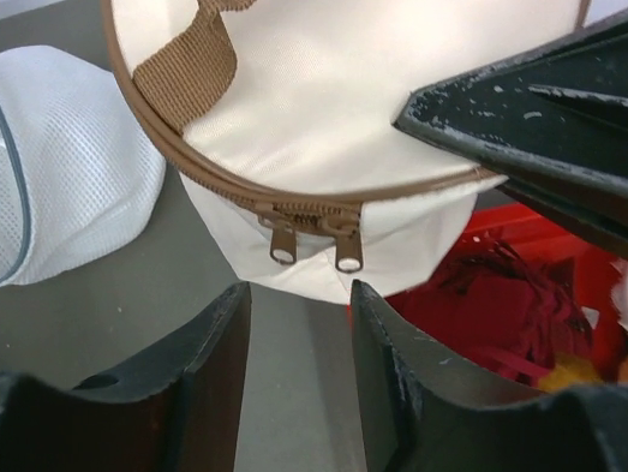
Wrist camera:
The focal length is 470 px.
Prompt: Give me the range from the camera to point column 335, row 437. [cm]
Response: 37.6 centimeters or so.

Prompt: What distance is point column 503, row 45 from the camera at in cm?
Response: Close to 14.8 centimeters.

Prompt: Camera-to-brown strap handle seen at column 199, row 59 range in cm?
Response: Around 13.7 centimeters.

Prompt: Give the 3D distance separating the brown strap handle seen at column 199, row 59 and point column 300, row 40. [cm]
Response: Around 3.6 centimeters, point to point.

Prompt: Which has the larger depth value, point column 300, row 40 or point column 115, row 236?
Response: Point column 115, row 236 is the farther one.

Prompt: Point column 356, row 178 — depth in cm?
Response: 14.2 centimeters.

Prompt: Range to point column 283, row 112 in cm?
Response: 14.8 centimeters or so.

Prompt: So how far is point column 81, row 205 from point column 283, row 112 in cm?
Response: I get 25.4 centimeters.

